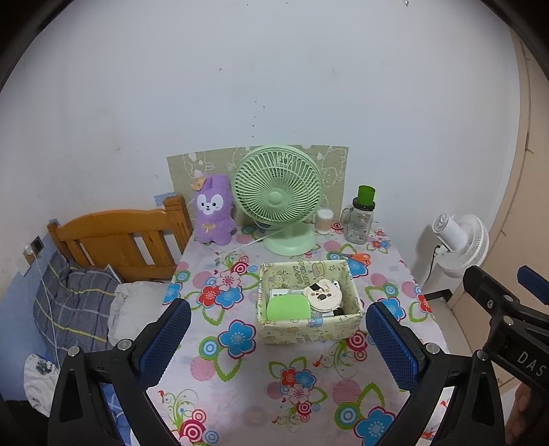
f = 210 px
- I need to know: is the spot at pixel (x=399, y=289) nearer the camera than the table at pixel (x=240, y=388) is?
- No.
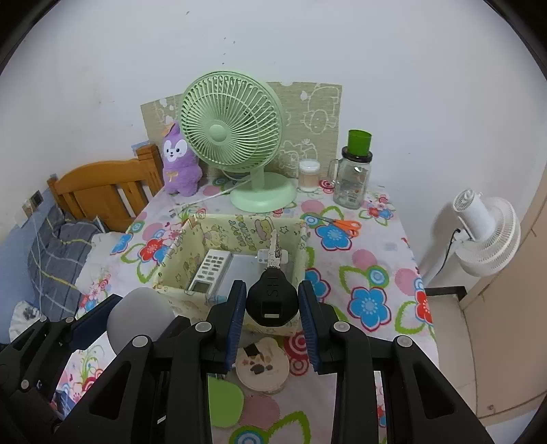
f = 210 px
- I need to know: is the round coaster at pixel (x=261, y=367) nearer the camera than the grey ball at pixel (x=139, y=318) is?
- No.
